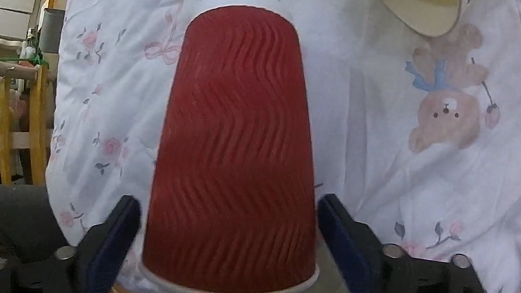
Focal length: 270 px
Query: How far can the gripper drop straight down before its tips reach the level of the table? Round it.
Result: The tips are 3 centimetres up.
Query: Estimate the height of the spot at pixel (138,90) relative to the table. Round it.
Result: Its height is 0 centimetres.
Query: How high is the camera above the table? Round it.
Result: It's 15 centimetres up.
